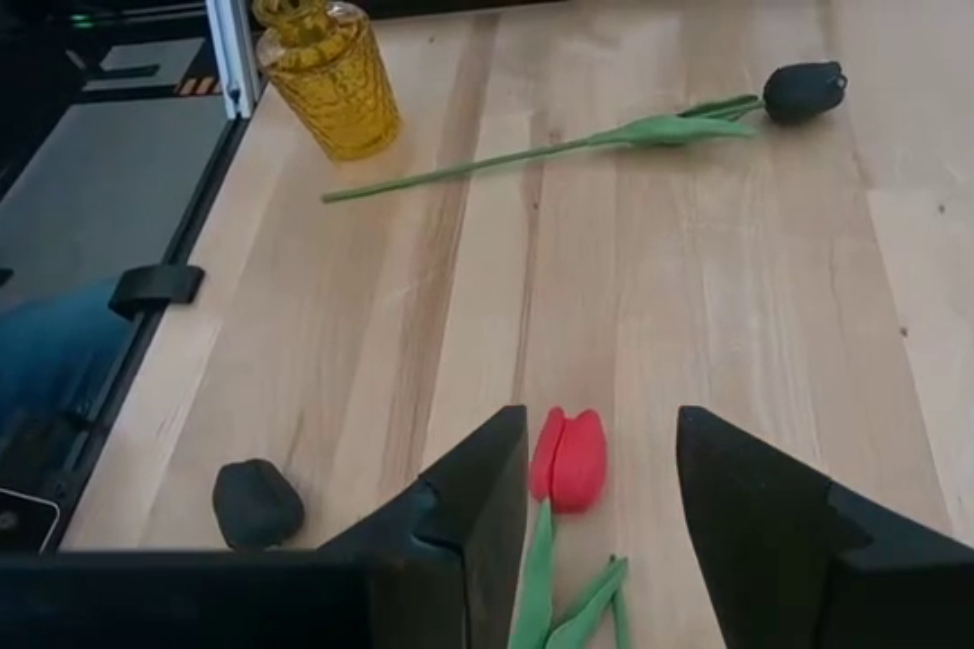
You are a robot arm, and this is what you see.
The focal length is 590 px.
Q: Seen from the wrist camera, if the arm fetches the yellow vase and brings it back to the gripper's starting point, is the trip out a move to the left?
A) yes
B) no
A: A
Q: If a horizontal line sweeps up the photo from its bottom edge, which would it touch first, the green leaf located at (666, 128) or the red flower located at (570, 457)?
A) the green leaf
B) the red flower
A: B
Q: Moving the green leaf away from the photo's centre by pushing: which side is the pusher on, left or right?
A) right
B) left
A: B
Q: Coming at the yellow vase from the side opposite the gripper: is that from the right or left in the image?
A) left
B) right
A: A
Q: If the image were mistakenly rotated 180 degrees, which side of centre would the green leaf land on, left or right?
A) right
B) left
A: B
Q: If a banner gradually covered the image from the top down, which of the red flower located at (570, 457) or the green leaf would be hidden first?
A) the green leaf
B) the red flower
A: A
